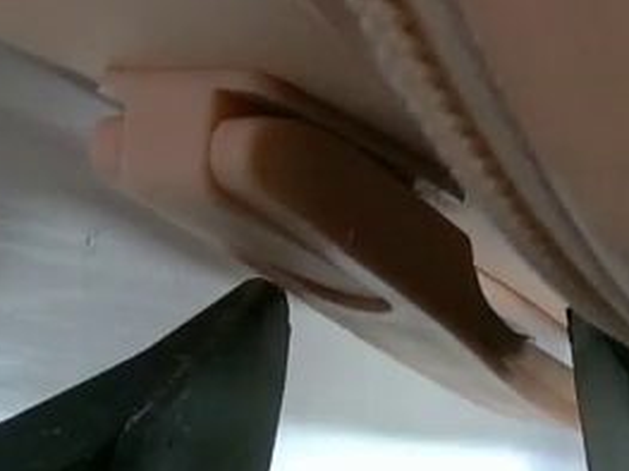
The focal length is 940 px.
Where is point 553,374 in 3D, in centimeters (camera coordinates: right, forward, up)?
(4.0, 15.4, -2.3)

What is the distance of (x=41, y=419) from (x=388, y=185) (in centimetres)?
4.3

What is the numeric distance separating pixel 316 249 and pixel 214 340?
2.2 centimetres

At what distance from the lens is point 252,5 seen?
0.305 ft

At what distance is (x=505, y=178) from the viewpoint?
3.20 inches

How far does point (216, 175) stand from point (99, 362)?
0.098 m

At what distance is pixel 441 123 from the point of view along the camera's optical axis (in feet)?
0.257

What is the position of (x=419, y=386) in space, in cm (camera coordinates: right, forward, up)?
(3.1, 27.5, -4.4)

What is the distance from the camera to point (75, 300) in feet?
0.595

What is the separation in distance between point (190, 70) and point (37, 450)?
0.041m

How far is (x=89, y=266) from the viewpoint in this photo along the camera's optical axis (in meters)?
0.183

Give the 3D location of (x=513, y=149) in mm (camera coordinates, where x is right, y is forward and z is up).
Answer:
(17, 78, 7)

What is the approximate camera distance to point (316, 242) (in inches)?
4.14

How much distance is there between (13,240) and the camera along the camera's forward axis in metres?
0.171

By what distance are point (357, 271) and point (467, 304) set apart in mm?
21

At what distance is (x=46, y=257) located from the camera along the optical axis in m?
0.176

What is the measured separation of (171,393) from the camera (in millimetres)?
103

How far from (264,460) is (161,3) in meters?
0.074
